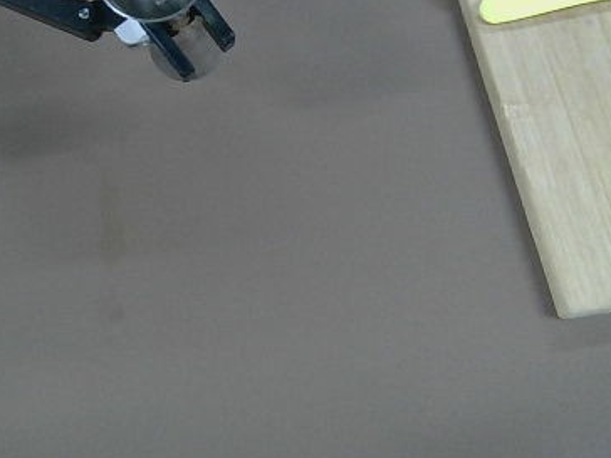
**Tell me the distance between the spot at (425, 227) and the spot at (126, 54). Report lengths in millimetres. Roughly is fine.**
262 millimeters

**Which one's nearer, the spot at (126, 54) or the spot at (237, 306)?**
the spot at (237, 306)

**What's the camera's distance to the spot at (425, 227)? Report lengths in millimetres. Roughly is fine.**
528 millimeters

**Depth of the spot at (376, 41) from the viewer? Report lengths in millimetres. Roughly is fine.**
586 millimeters

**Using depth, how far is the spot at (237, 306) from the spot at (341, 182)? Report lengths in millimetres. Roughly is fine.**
113 millimeters

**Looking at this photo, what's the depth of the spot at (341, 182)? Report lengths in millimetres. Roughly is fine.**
541 millimeters

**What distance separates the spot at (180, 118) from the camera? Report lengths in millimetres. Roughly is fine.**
564 millimeters

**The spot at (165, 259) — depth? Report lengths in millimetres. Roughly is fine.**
521 millimeters

